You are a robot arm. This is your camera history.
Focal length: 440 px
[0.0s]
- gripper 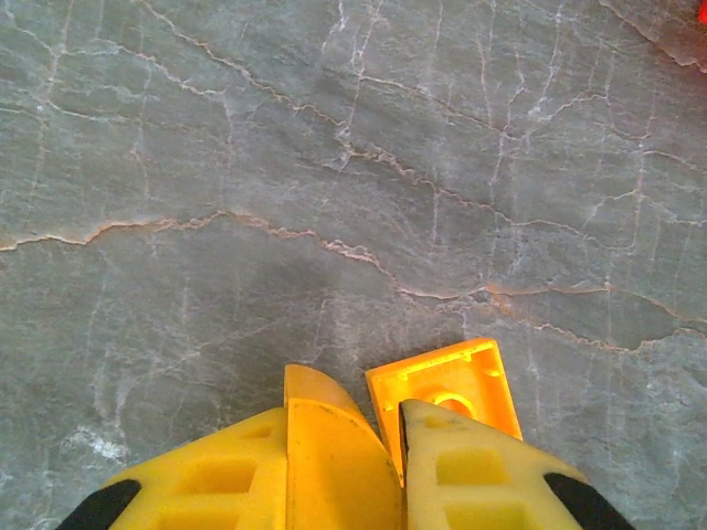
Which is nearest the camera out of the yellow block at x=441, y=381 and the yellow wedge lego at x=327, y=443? yellow wedge lego
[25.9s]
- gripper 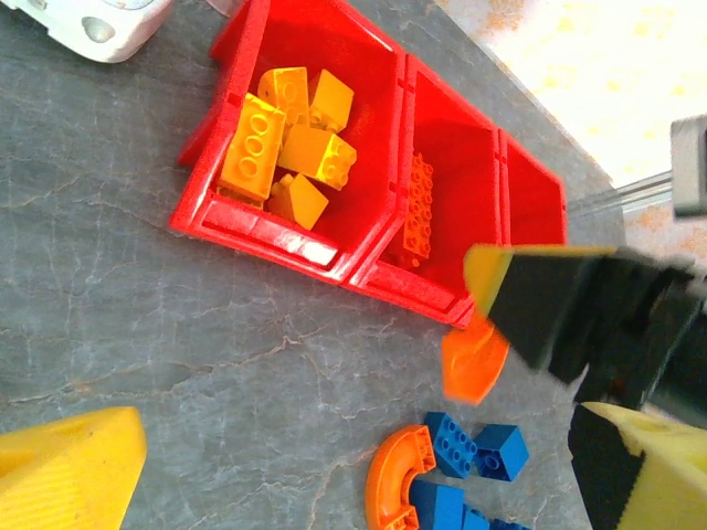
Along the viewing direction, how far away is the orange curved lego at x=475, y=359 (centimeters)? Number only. 23.3
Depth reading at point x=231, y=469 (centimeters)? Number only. 25.6
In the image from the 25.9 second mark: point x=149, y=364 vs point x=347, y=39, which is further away point x=347, y=39
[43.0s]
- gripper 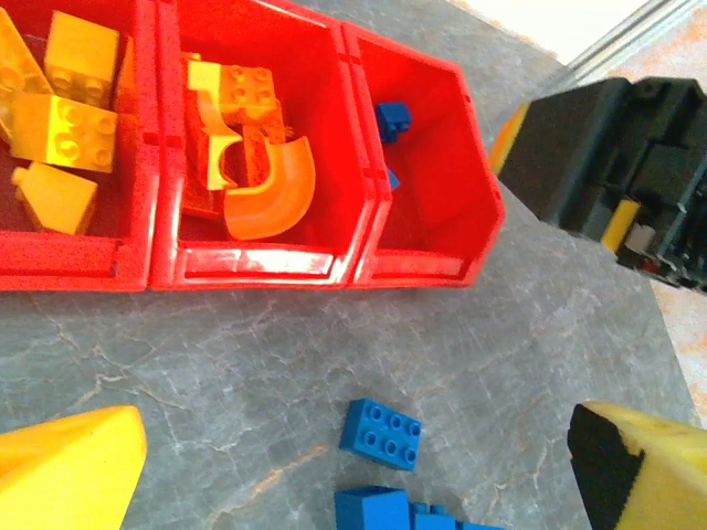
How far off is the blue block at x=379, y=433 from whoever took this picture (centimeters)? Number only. 27.5
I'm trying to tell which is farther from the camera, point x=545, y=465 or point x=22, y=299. point x=545, y=465
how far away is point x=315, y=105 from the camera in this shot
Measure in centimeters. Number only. 30.7
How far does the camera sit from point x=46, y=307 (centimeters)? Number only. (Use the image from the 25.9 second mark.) 21.6
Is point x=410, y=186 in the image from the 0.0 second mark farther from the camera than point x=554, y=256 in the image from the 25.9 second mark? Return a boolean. False
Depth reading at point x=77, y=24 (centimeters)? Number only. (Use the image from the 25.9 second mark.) 22.2
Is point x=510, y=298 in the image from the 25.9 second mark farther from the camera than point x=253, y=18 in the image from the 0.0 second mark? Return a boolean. True
